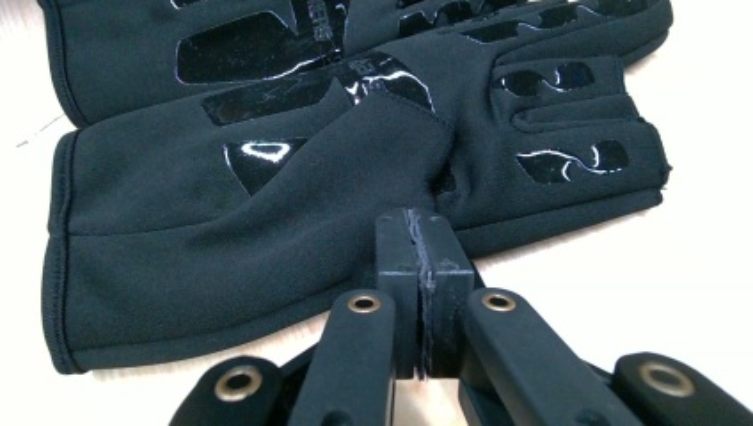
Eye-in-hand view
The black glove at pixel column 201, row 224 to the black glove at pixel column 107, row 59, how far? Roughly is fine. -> About 112 mm.
